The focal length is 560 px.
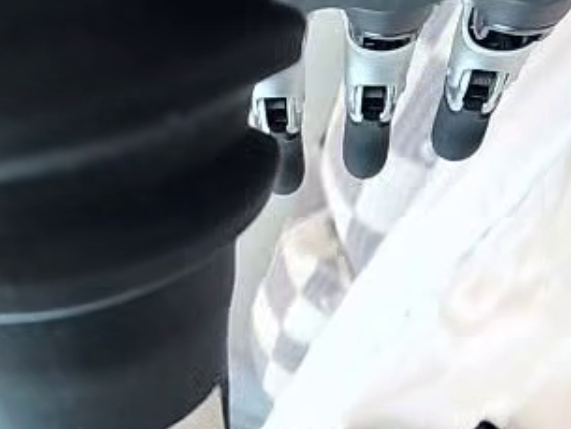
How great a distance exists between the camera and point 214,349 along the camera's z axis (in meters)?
0.077

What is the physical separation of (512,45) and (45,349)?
0.115 metres

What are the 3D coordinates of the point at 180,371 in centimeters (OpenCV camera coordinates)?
(-1.3, 2.0, 7.3)

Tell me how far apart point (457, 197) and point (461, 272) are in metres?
0.072

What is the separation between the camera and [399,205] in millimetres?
761

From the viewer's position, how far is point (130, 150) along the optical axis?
0.054m

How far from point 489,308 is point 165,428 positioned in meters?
0.292

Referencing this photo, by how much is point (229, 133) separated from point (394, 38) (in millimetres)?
97

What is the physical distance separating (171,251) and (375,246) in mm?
778

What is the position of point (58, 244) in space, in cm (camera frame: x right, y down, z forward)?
(-2.2, 0.3, 5.6)

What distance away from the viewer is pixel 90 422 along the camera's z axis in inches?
2.78

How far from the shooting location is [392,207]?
773mm

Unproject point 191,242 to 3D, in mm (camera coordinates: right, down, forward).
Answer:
(-10, 3, 61)

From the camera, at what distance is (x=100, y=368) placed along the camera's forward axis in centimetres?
6.7

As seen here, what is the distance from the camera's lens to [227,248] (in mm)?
68

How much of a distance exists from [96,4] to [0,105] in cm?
1.2

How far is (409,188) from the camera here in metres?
0.739

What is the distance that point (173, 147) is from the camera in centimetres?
5.7
